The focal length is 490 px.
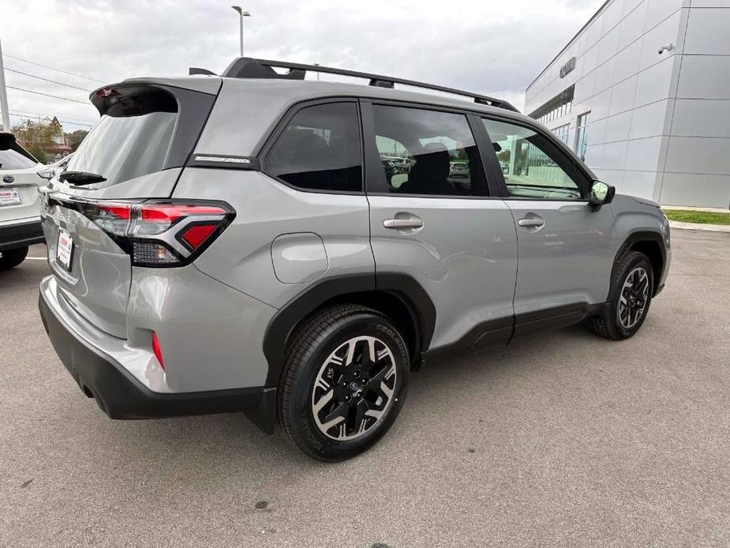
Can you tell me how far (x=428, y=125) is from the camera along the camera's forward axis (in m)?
2.79

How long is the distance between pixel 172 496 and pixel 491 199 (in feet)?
7.52

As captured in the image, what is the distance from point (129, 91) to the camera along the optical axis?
2.25 m

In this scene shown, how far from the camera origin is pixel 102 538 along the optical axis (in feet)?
6.42

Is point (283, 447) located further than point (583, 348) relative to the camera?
No

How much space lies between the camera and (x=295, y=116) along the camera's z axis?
221 centimetres

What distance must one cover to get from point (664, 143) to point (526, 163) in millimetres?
17195

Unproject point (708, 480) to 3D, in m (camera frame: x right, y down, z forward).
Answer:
(1.66, 1.00, 2.38)

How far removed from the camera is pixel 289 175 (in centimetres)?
217

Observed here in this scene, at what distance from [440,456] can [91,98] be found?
2.64 metres

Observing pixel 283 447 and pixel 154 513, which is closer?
pixel 154 513

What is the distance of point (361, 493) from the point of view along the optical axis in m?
2.25

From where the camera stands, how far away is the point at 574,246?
3.39 m

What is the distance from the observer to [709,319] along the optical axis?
16.2ft

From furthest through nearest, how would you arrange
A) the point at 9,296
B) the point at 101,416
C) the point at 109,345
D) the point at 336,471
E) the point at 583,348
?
the point at 9,296 > the point at 583,348 > the point at 101,416 > the point at 336,471 > the point at 109,345

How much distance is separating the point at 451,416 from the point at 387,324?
0.87 m

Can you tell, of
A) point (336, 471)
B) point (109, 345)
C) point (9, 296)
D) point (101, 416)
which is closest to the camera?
point (109, 345)

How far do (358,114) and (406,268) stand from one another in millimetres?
803

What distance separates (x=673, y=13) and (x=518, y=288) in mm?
19126

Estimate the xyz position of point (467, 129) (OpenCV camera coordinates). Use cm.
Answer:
(62, -87, 296)

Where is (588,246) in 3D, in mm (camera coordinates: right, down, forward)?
(1589, -194, 3502)

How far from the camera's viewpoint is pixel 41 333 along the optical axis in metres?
4.16

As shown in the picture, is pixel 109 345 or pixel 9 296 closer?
pixel 109 345
